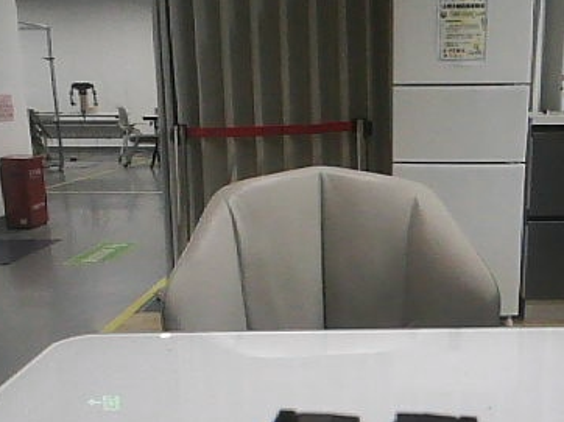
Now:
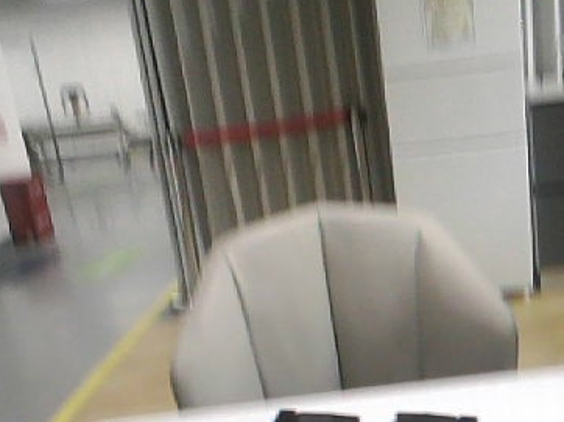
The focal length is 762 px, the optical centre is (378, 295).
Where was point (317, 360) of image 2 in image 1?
[303, 309]
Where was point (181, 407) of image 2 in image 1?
[169, 330]
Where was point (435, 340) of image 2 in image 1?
[420, 301]
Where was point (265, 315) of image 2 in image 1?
[259, 260]
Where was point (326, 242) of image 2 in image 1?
[325, 197]
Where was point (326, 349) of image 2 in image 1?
[314, 302]
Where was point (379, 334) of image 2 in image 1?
[367, 292]
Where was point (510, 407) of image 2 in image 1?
[487, 344]
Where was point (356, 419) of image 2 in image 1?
on the gripper
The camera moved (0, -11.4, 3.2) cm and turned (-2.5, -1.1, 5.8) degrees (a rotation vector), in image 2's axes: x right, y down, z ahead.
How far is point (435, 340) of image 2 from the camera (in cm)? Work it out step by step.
Same point in image 1: (420, 301)
Lens distortion: small
Without the rotation = (420, 301) rotated by (2.5, 1.1, -5.8) degrees = (433, 263)
Parallax in y = 263 − 340 = -77 px
Pixels from centre = 263 − 295 = -32 px
Depth = (focal length × move down − pixels from centre × move ahead) ÷ parallax = (762 × (-11.4) − (-32) × 3.2) ÷ (-77) = (-8686.8 − (-102.4)) ÷ (-77) = -8584.4 ÷ (-77) = 111.5 cm
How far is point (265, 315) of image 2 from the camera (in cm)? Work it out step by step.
Same point in image 1: (259, 260)
Lens distortion: small
Without the rotation = (259, 260) rotated by (2.5, 1.1, -5.8) degrees = (269, 238)
Parallax in y = 238 − 315 = -77 px
Pixels from centre = 238 − 295 = -57 px
Depth = (focal length × move down − pixels from centre × move ahead) ÷ parallax = (762 × (-11.4) − (-57) × 3.2) ÷ (-77) = (-8686.8 − (-182.4)) ÷ (-77) = -8504.4 ÷ (-77) = 110.4 cm
